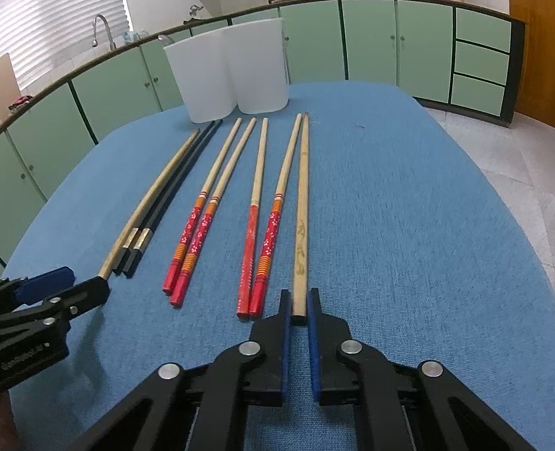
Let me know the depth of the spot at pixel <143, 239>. 0.178 meters
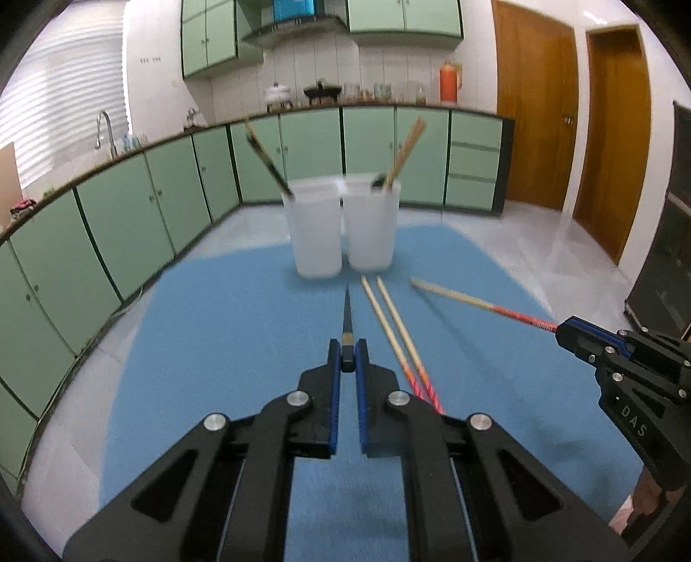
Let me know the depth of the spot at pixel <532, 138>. 1.692 meters
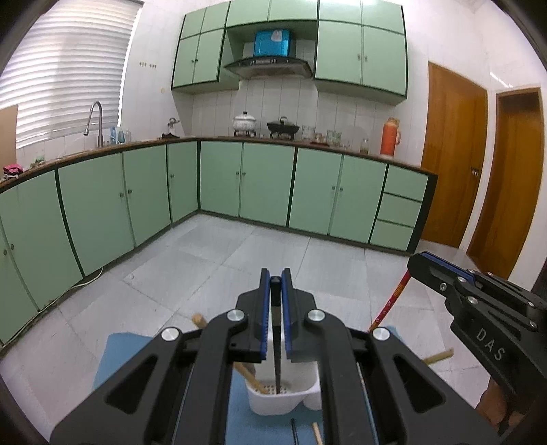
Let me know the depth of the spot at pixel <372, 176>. 1.477 meters
